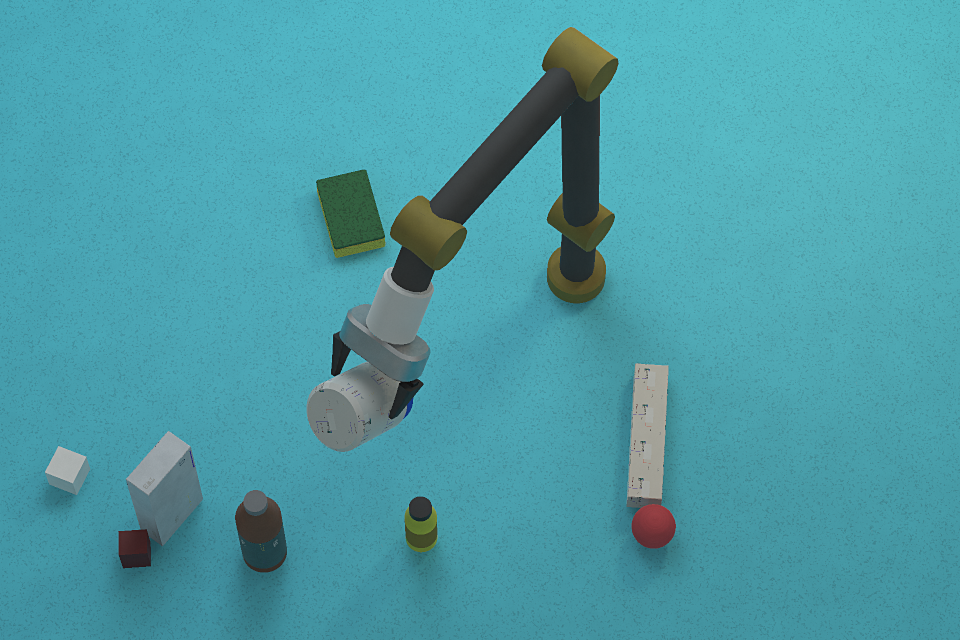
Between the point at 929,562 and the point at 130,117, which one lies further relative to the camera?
the point at 130,117

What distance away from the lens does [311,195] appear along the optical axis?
3.71m

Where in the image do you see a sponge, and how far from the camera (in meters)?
(350, 213), 3.661 meters

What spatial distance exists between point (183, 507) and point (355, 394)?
0.41 meters

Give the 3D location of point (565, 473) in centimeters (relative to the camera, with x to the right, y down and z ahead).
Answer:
(11.5, 20.6, 352.3)

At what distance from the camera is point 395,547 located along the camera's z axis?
3.47 metres

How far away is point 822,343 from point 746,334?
4.13 inches

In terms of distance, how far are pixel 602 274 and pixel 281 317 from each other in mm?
448

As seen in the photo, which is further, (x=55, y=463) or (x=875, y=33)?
(x=875, y=33)

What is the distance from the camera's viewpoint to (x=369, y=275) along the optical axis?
3.65 meters

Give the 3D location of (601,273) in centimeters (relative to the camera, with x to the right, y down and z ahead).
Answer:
(16.8, -6.4, 361.8)

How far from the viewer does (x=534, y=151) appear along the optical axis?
147.38 inches

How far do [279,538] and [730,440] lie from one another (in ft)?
2.07

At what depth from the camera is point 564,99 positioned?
3.09 metres

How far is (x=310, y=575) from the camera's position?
136.07 inches

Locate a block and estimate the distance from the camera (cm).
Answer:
(134, 548), 342.0 cm

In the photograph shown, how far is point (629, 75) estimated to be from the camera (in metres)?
3.80

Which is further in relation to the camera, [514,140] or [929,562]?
[929,562]

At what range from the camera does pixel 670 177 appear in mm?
3726
